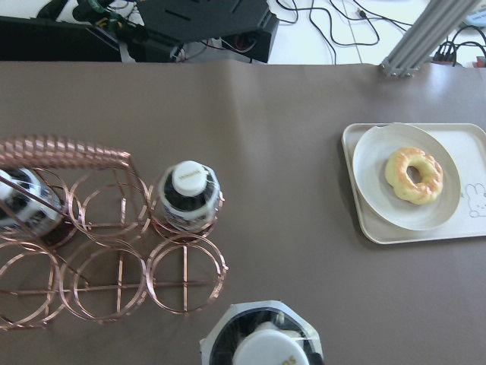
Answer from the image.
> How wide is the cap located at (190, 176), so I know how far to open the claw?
Just about 3.8 cm.
